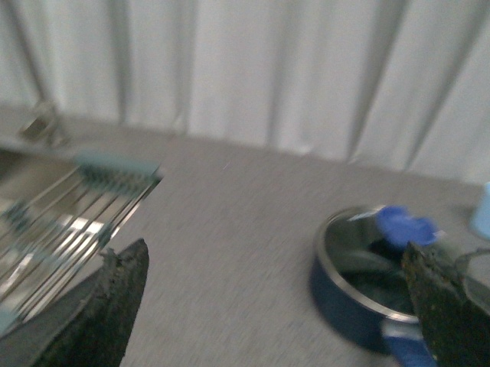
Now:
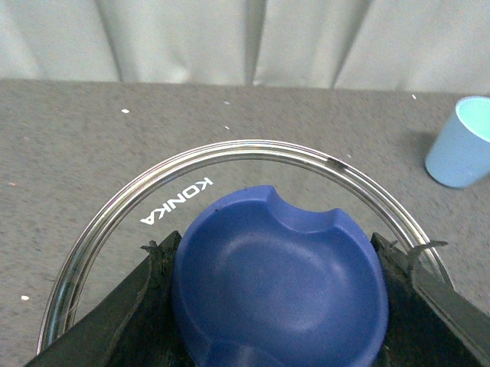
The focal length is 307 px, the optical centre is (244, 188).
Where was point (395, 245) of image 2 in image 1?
moved
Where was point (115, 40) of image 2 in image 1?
[273, 124]
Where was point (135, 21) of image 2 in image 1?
[289, 116]
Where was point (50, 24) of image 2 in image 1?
[244, 111]
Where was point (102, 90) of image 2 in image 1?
[257, 150]
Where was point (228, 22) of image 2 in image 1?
[343, 123]
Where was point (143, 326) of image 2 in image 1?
on the gripper
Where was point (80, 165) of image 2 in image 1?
[245, 183]
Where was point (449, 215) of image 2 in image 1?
[483, 256]
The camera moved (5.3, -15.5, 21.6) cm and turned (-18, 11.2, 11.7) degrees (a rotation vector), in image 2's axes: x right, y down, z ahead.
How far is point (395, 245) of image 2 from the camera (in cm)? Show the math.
Match in image 1: it moved, so can't triangulate
Estimated depth ≈ 13.7 cm
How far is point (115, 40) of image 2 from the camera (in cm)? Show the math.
Match in image 1: (273, 124)
Lens distortion: small
With the camera's turn undone = (273, 124) rotated by (18, -11.2, -11.7) degrees = (186, 13)
Disparity in x = 186 − 115 = 71 px
Pixels from centre = 186 − 244 = -58 px
Depth = (focal length × move right − pixels from centre × move ahead) ÷ disparity = (307 × 5.3 − (-58) × 21.6) ÷ 71 = (1627.1 − (-1252.8)) ÷ 71 = 2879.9 ÷ 71 = 40.6 cm
